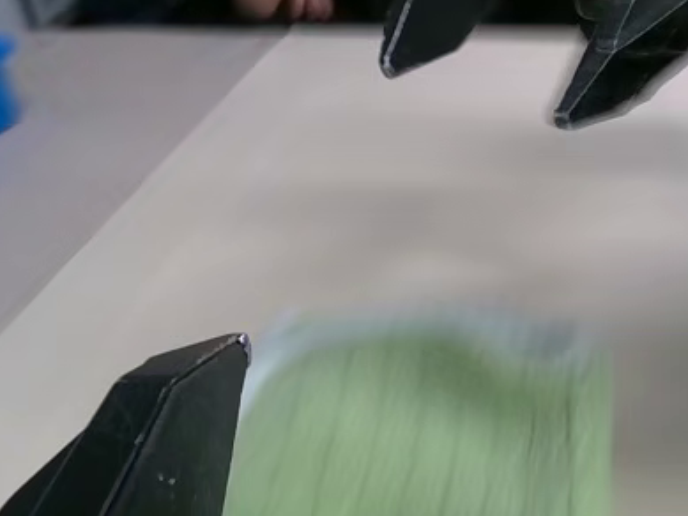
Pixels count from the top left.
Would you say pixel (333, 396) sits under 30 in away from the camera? Yes
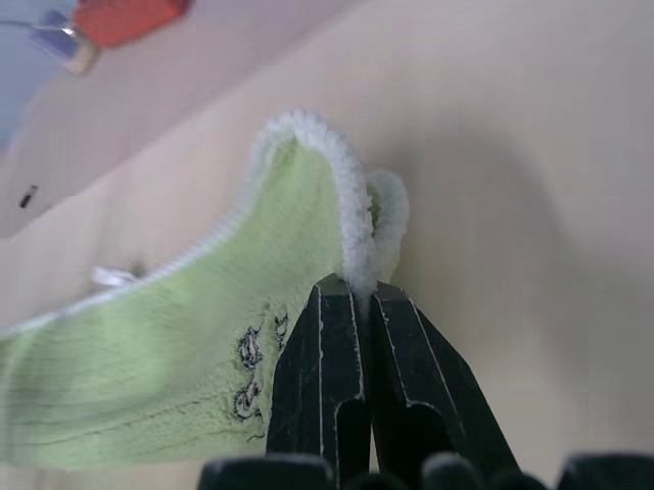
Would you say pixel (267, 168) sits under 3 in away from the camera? No
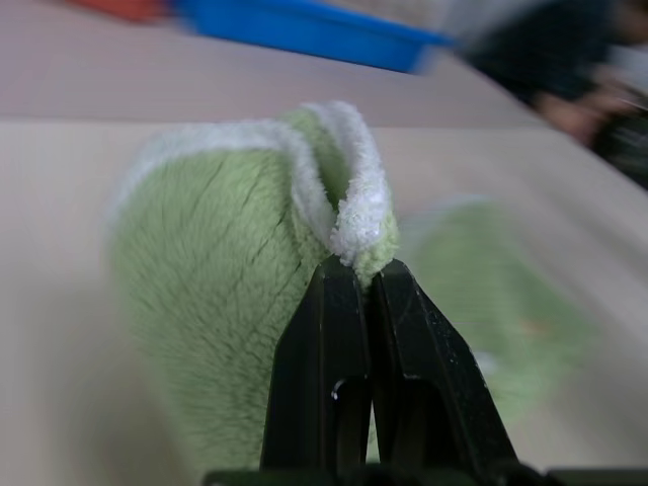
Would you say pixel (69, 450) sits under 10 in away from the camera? Yes
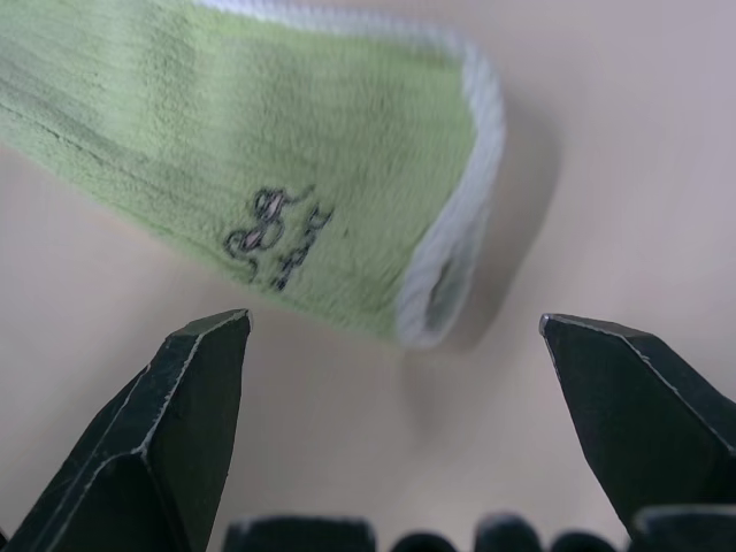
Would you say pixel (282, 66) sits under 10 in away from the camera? Yes
